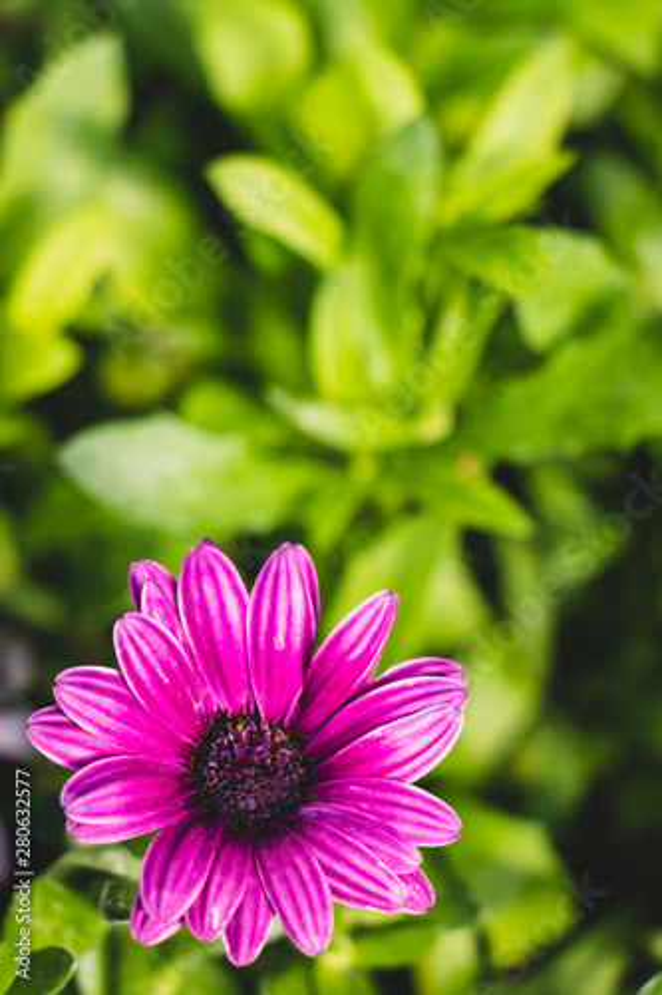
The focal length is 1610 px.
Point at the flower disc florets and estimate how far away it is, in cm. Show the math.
Location: (247, 773)
Endpoints: (215, 719), (273, 820)
Size in pixels = sqrt((273 - 215)**2 + (820 - 719)**2) = 116 px
Physical size ~ 1.6 cm
Distance = focal length * physical size / size in pixels = 1610 * 1.6 / 116 = 22.2 cm
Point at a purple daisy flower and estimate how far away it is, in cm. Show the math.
Location: (255, 755)
Endpoints: (76, 667), (434, 898)
Size in pixels = sqrt((434 - 76)**2 + (898 - 667)**2) = 426 px
Physical size ~ 5.7 cm
Distance = focal length * physical size / size in pixels = 1610 * 5.7 / 426 = 21.5 cm
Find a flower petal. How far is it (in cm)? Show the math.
Location: (279, 633)
Endpoints: (275, 721), (283, 546)
Size in pixels = sqrt((283 - 275)**2 + (721 - 546)**2) = 175 px
Physical size ~ 2.4 cm
Distance = focal length * physical size / size in pixels = 1610 * 2.4 / 175 = 22.1 cm
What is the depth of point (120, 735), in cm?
21.2
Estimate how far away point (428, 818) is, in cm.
20.8
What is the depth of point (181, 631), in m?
0.22
